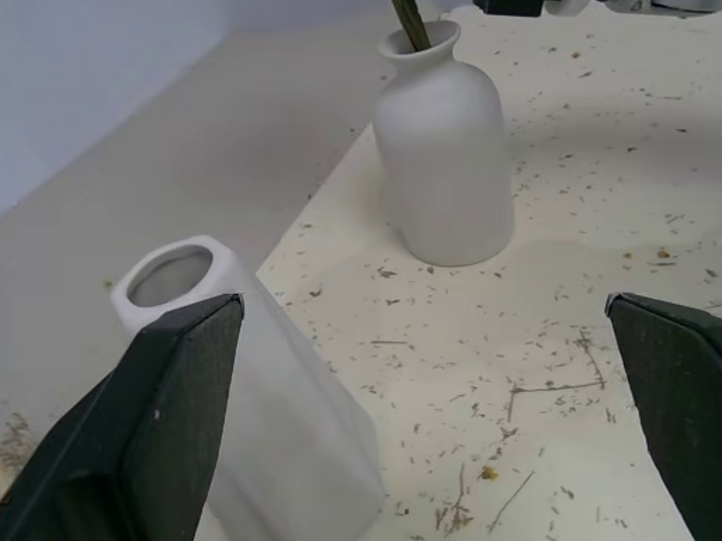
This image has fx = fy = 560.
Point (143, 425) is how far from the camera?
A. 3.6 inches B. 2.5 inches
B.
Guess how far point (188, 37) is from the lens.
A. 32.4 inches B. 15.7 inches
A.
From this vantage point, how far off is point (151, 368)?
A. 2.9 inches B. 4.7 inches
A.
Depth estimate for point (398, 281), please.
A. 21.4 inches B. 14.1 inches
B.
Along the viewing direction, how far away is point (353, 420)?
A. 9.2 inches B. 4.9 inches
A.
Judging from the image, how far is point (188, 37) from point (493, 389)?
A. 64.0 inches B. 29.7 inches C. 298.0 inches D. 138.1 inches
B.
